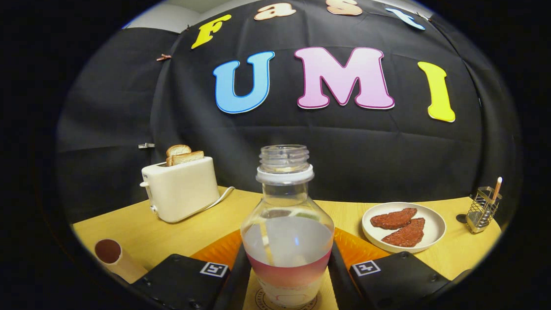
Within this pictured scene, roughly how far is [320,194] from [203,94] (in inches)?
28.80

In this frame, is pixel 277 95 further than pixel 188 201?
Yes

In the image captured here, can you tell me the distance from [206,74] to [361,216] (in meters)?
0.923

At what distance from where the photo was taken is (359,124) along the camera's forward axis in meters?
0.457

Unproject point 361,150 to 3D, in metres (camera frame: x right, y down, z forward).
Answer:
(0.273, -0.020, 0.466)

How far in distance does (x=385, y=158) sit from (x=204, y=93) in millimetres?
828

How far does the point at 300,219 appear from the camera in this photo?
87 mm

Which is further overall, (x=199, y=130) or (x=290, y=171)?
(x=199, y=130)

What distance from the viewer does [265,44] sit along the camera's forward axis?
538 mm

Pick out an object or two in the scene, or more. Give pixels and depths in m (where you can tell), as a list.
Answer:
- tabletop (169,233): 0.280 m
- round coaster (287,308)
- cup (112,256)
- bottle (287,238): 0.080 m

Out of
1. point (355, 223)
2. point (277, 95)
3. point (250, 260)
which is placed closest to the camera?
point (250, 260)

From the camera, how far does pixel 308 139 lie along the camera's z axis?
52.8 cm

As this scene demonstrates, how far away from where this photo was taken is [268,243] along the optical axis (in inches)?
3.20

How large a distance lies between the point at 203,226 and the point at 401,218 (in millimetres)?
458

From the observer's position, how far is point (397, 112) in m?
0.400

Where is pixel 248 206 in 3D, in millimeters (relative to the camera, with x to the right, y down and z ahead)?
(-79, 168, 432)

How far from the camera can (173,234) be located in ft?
0.913

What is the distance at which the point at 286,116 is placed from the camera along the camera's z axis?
0.548 metres
